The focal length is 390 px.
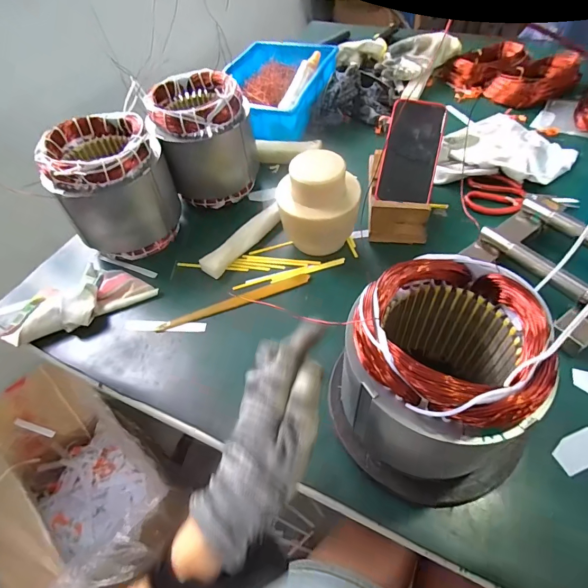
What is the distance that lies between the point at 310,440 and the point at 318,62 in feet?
2.48

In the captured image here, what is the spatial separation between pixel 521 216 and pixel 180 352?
0.51 meters

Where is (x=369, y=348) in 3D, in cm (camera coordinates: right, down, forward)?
(5.6, 4.0, 28.6)

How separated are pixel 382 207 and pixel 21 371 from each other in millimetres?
1055

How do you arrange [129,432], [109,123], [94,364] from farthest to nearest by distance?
[129,432] > [109,123] > [94,364]

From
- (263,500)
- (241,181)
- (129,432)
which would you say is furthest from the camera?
(129,432)

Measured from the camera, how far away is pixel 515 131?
689 mm

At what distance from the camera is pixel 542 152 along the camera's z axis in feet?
2.14

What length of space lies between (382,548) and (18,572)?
718 mm

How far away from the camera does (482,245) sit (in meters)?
0.52

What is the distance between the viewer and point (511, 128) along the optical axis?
2.278 feet

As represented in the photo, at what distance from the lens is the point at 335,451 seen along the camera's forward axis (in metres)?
0.40

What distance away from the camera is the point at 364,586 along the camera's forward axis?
18.67 inches

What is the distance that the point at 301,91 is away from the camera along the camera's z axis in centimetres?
71.2

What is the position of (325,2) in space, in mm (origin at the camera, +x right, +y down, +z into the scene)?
(133, -1217, 1608)

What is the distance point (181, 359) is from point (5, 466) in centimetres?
57.0

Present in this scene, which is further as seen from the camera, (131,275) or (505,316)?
(131,275)

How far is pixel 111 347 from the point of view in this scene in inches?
19.07

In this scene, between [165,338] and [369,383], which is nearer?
[369,383]

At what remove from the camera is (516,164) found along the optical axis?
2.079ft

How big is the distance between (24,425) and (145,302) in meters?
0.55

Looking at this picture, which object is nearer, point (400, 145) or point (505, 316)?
point (505, 316)

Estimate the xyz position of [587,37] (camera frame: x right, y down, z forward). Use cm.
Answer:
(67.4, -58.8, 88.4)
